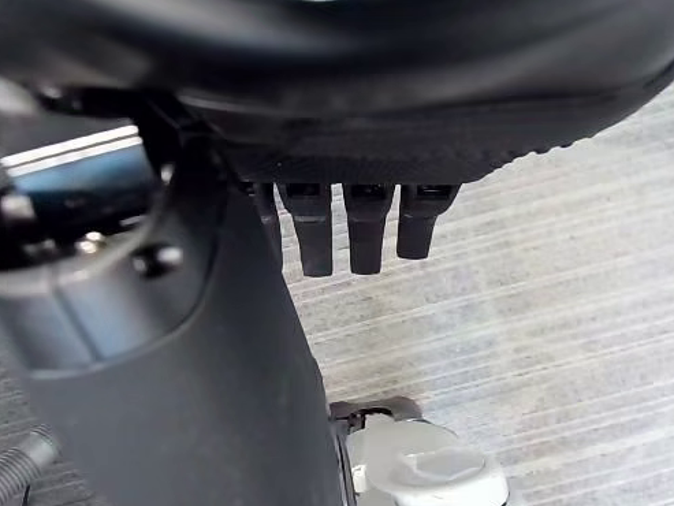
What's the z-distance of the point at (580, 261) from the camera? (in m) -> Around 0.621 m.
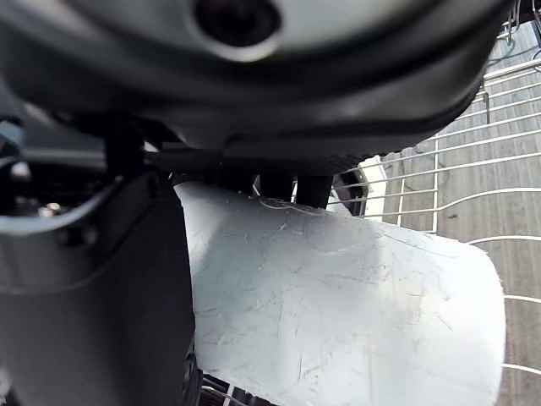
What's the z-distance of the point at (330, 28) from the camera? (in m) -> Around 0.042 m.
